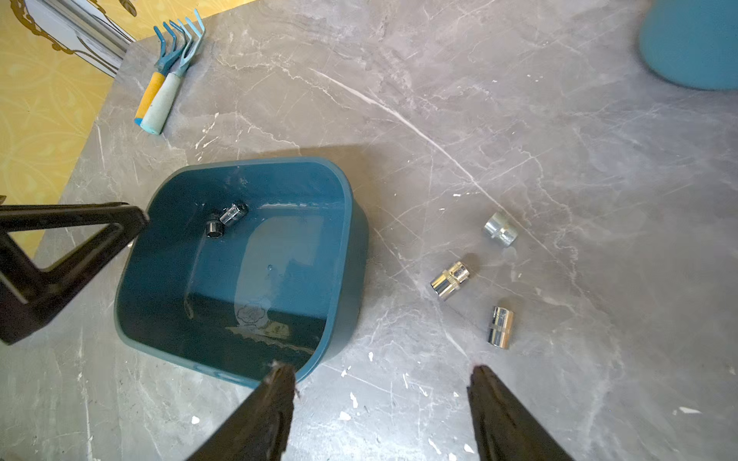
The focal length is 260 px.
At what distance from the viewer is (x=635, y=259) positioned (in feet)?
0.580

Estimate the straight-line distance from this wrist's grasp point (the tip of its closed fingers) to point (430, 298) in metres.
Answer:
0.130

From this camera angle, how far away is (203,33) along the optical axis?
453 millimetres

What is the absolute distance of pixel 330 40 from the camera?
1.155 ft

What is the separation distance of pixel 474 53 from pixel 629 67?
12.8 cm

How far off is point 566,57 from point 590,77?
0.028 m

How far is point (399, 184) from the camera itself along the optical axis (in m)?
0.255

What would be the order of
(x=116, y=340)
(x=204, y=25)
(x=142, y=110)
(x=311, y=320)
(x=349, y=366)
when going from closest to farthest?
(x=349, y=366), (x=311, y=320), (x=116, y=340), (x=142, y=110), (x=204, y=25)

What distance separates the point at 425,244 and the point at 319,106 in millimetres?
216

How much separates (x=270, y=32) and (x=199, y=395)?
47.3cm

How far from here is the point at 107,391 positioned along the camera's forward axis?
1.036 ft

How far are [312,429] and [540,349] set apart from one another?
19.0 cm

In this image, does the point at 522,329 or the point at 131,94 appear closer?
the point at 522,329

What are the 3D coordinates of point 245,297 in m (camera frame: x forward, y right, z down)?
(0.278, -0.137, 0.066)

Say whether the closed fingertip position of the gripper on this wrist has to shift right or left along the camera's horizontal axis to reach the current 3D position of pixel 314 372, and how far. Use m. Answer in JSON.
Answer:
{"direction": "left", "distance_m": 0.052}

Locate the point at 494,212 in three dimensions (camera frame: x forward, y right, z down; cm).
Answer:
(21.7, 10.2, -1.5)

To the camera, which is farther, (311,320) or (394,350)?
(311,320)

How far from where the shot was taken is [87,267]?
0.143m

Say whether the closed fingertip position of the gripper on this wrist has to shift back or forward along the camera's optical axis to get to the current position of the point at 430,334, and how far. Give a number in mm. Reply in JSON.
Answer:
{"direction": "forward", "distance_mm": 113}

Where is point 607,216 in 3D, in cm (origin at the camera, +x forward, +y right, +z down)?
(18.9, 17.2, -1.0)

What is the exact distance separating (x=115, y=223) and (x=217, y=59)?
1.300 feet

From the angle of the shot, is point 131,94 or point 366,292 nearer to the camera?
point 366,292

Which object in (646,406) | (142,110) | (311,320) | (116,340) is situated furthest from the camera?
(142,110)

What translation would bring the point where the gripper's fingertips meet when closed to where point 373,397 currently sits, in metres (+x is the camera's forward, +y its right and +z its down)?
(0.115, 0.000, 0.074)

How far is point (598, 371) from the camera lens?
0.168m

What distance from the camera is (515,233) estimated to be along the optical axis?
19.4cm

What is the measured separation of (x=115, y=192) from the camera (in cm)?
43.6
